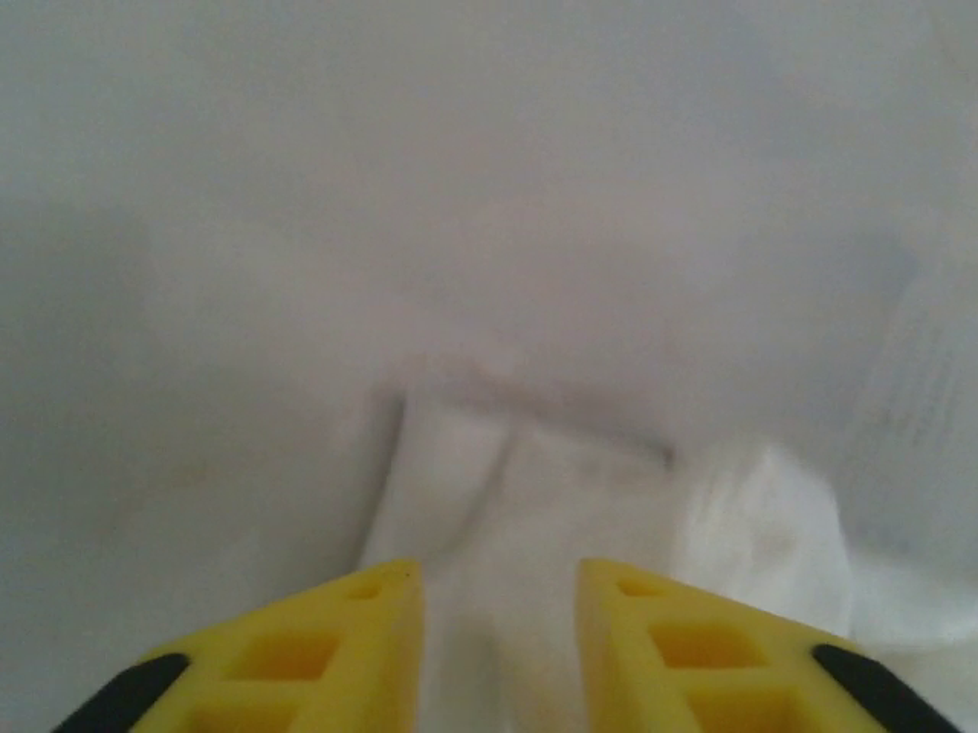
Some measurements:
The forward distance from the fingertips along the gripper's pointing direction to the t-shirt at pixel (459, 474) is 1.8 inches.
